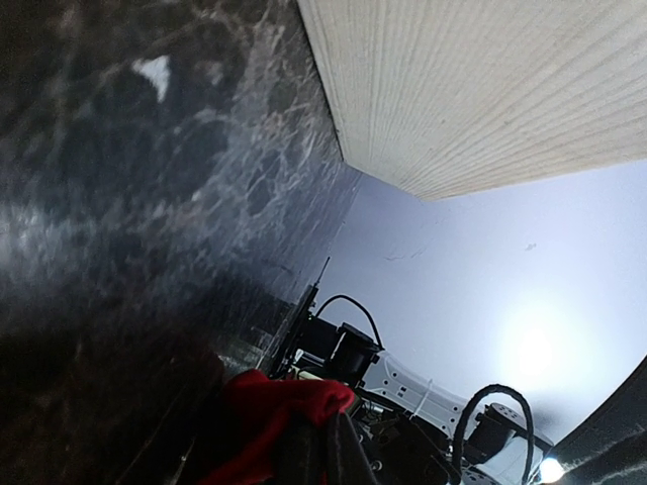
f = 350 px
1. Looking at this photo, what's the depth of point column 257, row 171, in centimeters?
6.6 centimeters.
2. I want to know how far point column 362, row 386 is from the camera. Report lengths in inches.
20.5 inches.
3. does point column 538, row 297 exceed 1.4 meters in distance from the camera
No.
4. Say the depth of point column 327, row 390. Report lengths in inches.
3.4 inches.
